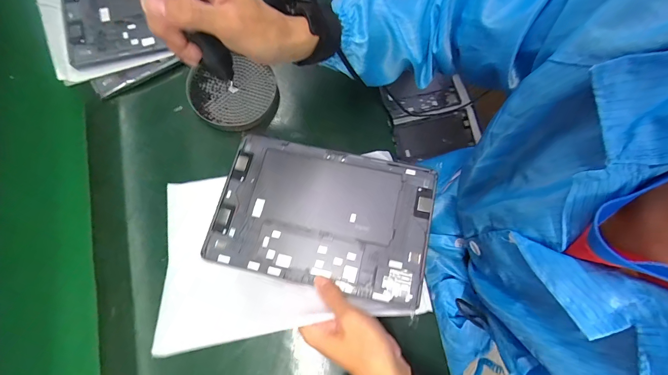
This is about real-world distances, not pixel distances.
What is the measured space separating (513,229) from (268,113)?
319mm

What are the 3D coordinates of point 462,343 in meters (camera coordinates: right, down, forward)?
(0.191, 0.233, 0.475)

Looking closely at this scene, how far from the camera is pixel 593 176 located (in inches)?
7.84

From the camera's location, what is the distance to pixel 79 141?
0.411 m

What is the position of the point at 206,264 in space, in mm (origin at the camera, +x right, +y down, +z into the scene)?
(-146, 88, 368)

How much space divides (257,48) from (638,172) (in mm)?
273

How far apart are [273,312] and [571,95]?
0.323 metres

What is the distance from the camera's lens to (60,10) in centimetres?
41.9

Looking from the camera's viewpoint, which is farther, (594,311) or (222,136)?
(222,136)

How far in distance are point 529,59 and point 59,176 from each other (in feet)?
1.784

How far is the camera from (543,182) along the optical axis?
0.265 metres

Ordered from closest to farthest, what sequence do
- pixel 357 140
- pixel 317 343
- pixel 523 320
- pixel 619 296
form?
pixel 619 296, pixel 523 320, pixel 317 343, pixel 357 140

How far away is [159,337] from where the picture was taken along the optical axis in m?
0.311

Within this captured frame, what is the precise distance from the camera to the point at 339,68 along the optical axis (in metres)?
0.346

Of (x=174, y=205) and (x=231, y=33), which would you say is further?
(x=174, y=205)

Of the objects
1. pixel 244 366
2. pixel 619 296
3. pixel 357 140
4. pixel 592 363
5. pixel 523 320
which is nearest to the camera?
pixel 619 296

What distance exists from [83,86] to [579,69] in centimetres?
53.3

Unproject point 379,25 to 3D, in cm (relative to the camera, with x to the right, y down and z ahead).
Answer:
(4.8, -16.9, 33.3)

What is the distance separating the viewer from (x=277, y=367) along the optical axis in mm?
373

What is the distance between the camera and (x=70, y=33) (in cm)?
42.1

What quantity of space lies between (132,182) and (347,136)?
29.1 centimetres

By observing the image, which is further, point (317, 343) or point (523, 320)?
point (317, 343)

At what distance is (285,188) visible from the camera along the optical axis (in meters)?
0.398
